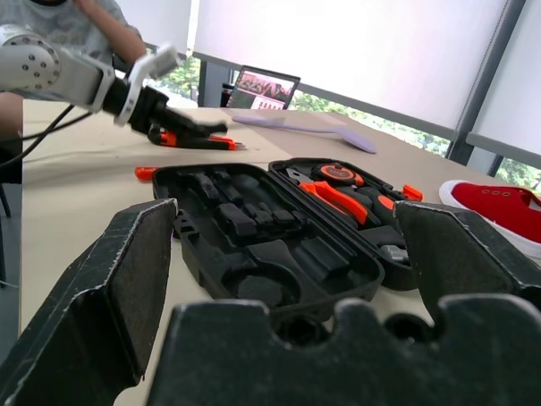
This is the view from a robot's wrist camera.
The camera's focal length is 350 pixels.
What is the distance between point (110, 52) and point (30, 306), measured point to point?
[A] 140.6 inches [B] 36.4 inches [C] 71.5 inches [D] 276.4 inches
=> B
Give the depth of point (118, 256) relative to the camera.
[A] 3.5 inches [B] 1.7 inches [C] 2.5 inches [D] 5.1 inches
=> C
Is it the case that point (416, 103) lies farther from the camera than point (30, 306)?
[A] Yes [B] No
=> A
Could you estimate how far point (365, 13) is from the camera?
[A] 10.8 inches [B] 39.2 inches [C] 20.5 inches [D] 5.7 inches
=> B
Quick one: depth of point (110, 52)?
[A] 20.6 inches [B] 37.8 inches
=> B
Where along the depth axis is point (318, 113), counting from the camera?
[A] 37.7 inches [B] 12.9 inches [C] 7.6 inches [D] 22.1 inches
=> A
